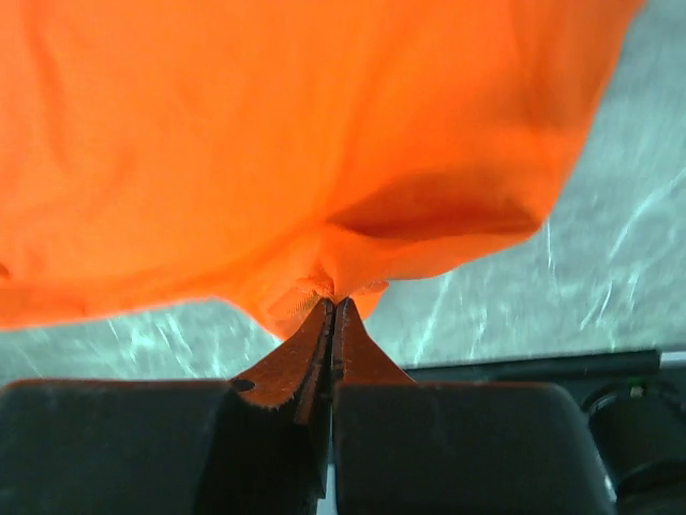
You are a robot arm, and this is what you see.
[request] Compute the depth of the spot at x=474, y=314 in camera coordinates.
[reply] 29.0 centimetres.
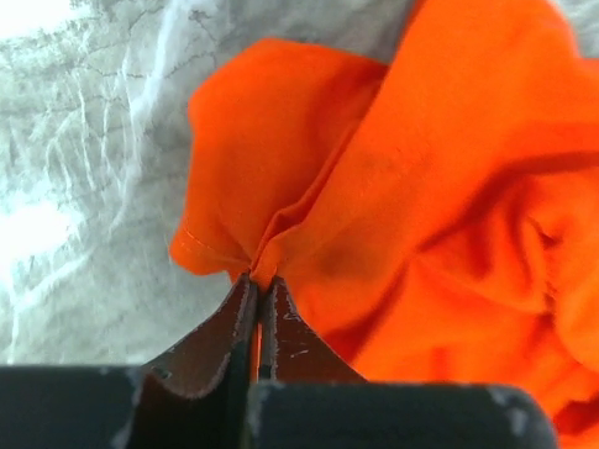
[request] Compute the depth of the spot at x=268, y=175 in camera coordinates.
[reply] 14.8 centimetres.
